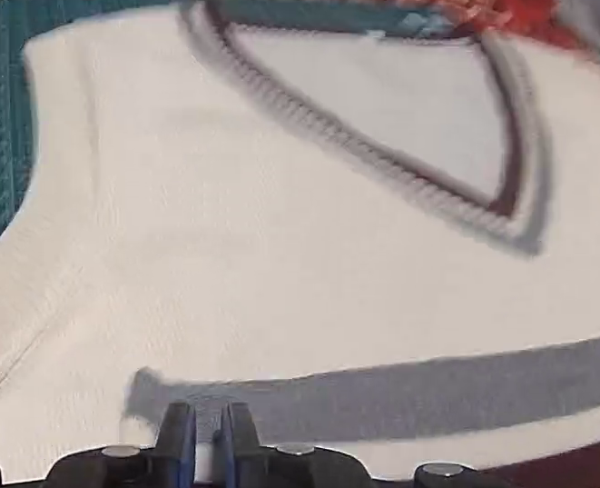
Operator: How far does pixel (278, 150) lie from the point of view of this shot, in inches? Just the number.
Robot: 10.6
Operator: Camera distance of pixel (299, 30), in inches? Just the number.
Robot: 14.4
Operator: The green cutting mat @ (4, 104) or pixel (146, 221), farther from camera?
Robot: green cutting mat @ (4, 104)
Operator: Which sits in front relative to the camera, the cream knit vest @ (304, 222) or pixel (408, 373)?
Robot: pixel (408, 373)
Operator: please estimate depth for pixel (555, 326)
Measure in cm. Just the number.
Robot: 23.0
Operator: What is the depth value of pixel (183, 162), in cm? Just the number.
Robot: 25.0
